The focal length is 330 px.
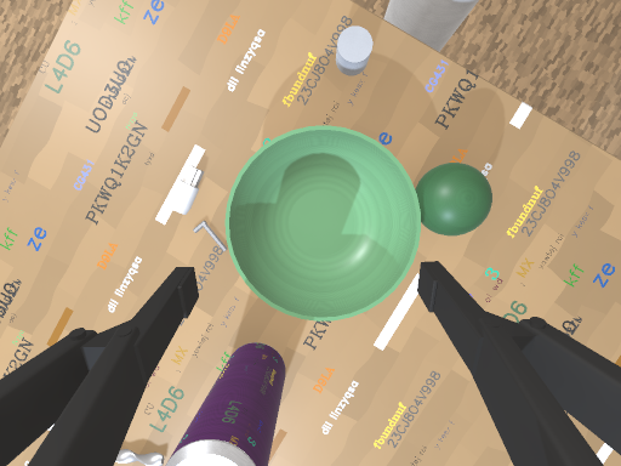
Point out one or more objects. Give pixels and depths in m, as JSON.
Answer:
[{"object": "can", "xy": [237, 413], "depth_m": 0.194}, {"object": "hex key", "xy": [211, 233], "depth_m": 0.289}, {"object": "ball", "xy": [454, 199], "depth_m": 0.231}, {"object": "plug", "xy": [187, 191], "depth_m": 0.279}, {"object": "cylinder", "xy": [353, 50], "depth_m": 0.255}, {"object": "bowl", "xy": [323, 223], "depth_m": 0.286}]

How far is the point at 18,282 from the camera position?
30.0 cm

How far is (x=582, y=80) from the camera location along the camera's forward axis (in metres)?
1.092

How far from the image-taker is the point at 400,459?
0.303 meters

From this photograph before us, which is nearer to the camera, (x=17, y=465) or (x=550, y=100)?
(x=17, y=465)

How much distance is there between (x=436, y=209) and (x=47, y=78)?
34.3 centimetres

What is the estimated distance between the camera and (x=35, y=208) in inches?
11.63

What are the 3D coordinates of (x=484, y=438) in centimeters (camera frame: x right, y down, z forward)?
(15.8, 18.6, 30.0)

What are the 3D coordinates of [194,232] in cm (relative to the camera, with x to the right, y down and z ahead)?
(-10.1, -0.1, 29.0)

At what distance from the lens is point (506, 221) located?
286 mm

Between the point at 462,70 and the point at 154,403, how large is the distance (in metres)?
0.401

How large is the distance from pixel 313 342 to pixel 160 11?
0.315m

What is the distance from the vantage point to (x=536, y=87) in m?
1.097

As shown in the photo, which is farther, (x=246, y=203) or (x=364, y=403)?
(x=364, y=403)

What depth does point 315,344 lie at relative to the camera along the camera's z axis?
0.298 m

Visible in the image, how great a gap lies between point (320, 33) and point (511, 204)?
21.8 cm

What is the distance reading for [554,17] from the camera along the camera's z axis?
108.1cm
